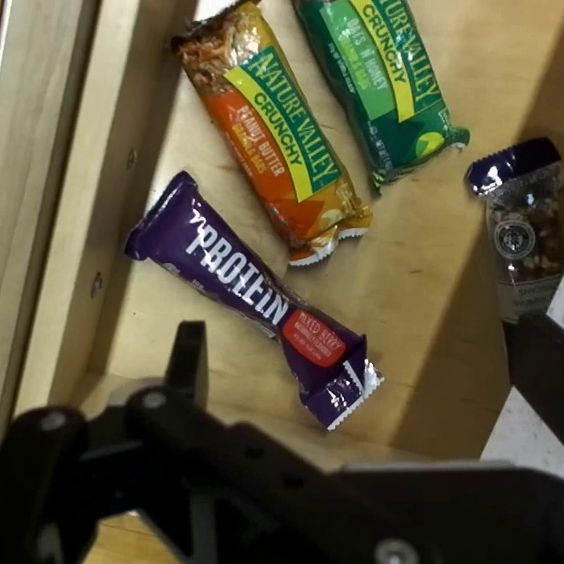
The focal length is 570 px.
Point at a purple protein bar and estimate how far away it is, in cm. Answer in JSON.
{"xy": [248, 294], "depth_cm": 27.9}
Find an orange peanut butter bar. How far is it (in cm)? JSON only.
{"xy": [280, 149], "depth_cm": 26.4}
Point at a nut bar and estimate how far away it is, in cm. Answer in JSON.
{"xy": [526, 227], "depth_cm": 29.5}
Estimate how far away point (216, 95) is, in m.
0.258
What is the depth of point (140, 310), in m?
0.307
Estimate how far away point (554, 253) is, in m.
0.299
